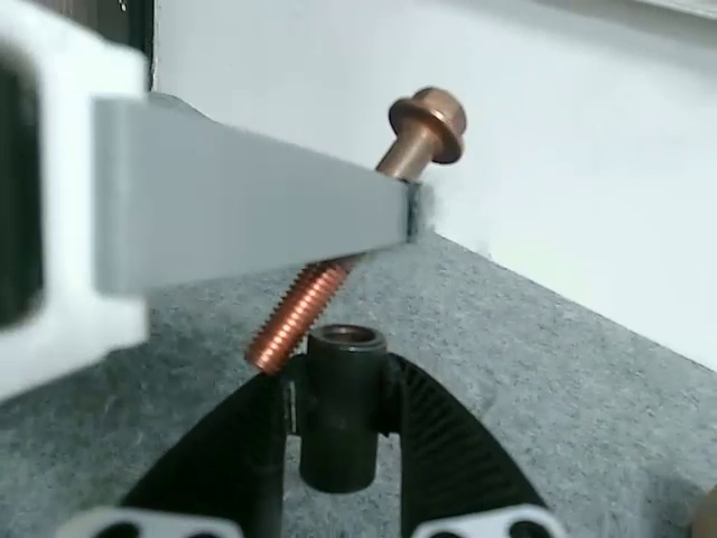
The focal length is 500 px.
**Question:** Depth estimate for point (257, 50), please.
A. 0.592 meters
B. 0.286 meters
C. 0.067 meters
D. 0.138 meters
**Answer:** A. 0.592 meters

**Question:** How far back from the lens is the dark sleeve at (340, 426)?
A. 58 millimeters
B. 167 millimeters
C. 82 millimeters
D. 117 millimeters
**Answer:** D. 117 millimeters

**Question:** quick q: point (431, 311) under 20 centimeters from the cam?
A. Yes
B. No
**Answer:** B. No

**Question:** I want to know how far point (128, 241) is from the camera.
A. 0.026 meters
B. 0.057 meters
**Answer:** B. 0.057 meters

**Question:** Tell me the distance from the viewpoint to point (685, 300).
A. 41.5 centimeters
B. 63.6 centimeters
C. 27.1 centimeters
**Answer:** A. 41.5 centimeters

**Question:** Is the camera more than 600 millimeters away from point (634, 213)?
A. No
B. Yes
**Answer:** A. No

